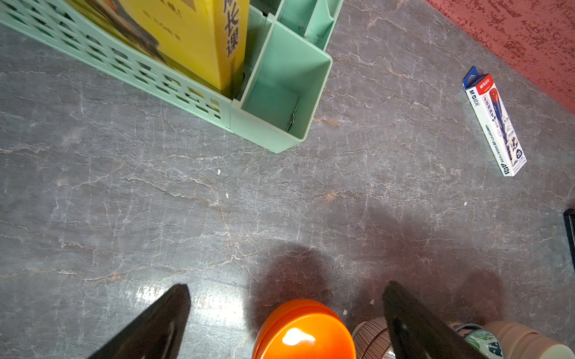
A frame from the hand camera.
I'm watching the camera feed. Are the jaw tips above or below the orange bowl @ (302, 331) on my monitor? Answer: Above.
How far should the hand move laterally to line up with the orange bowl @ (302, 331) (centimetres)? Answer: 2.0 centimetres right.
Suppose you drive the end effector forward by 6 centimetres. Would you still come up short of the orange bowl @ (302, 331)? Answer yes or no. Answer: Yes.
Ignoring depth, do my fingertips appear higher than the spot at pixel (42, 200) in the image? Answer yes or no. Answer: No.
